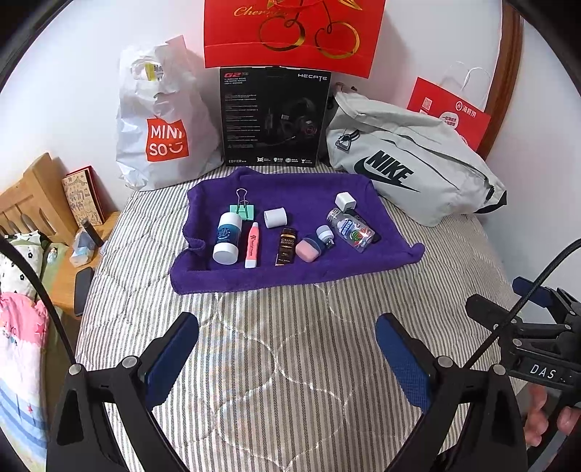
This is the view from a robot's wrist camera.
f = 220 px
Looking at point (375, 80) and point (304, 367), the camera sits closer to point (304, 367).
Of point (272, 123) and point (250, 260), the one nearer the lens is point (250, 260).
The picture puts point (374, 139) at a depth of 15.4 inches.
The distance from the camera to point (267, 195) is 16.1 inches.
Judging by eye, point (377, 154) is 15.2 inches from the camera.
